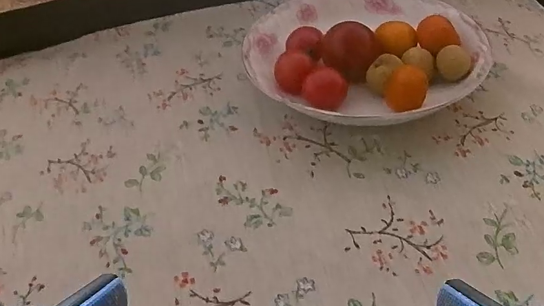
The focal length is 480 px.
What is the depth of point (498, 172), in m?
0.28
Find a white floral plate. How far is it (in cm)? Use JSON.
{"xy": [370, 4], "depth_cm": 39.8}
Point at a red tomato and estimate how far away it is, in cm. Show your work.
Location: (324, 89)
Endpoints: (306, 79), (344, 98)
Span in the image = √((344 - 306)² + (98 - 79)²) = 42 px
Real span ≈ 2.9 cm
Distance = focal length × real span / span in the image = 480 × 2.9 / 42 = 33.1 cm
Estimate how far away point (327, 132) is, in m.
0.32
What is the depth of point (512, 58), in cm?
36.3
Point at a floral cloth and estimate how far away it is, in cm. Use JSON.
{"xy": [284, 253], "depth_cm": 25.7}
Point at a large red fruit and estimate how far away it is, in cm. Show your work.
Location: (349, 45)
Endpoints: (326, 32), (372, 62)
Span in the image = √((372 - 326)² + (62 - 32)²) = 55 px
Real span ≈ 3.9 cm
Distance = focal length × real span / span in the image = 480 × 3.9 / 55 = 34.0 cm
